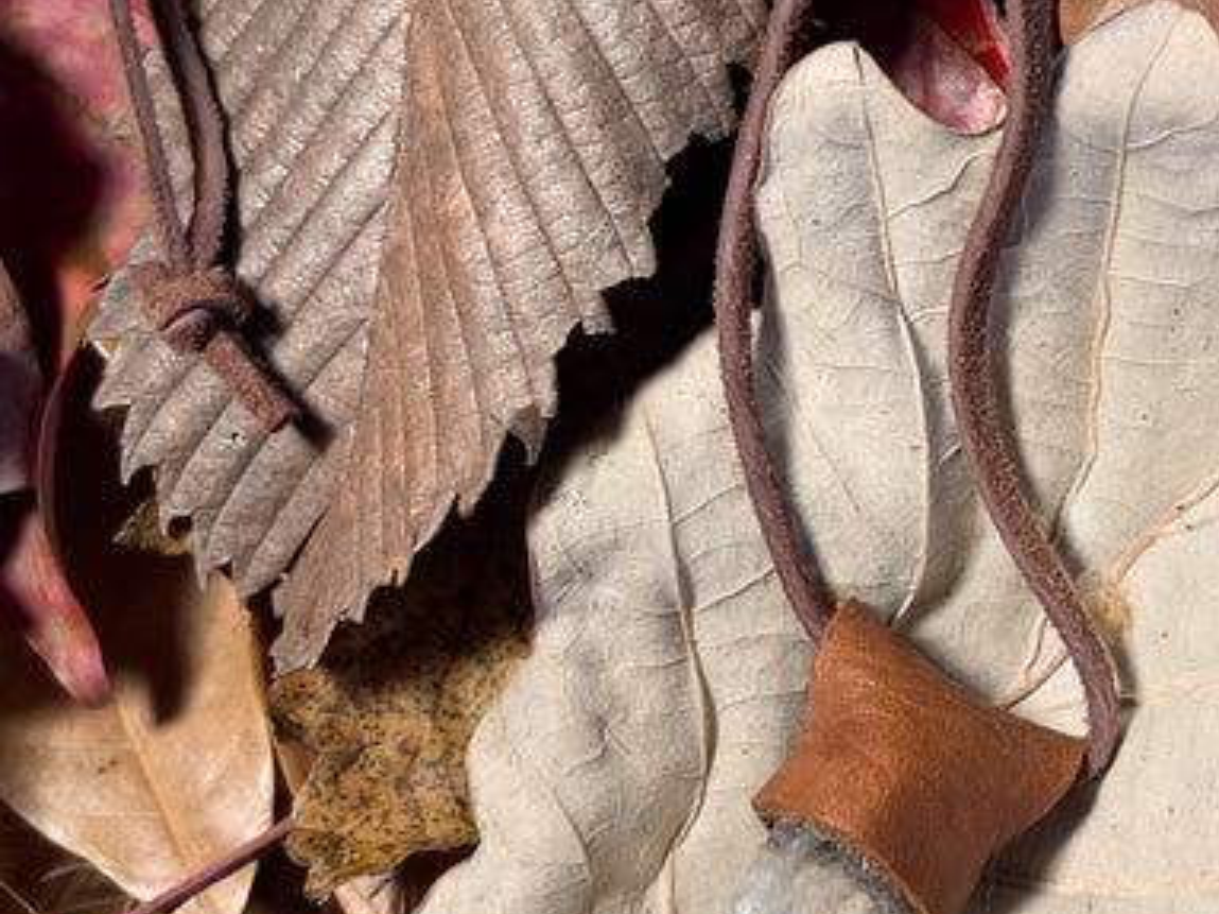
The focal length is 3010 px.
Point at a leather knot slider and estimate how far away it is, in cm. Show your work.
Pixel: (915, 769)
Endpoints: (810, 686), (1010, 842)
Span in the image = sqrt((1010 - 810)^2 + (842 - 686)^2) = 254 px
Actual span ≈ 1.9 cm
Distance from the camera = focal length * actual span / span in the image = 3010 * 1.9 / 254 = 22.5 cm
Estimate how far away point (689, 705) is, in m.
0.24
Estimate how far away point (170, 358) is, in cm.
25.5
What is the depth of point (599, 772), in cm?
23.9
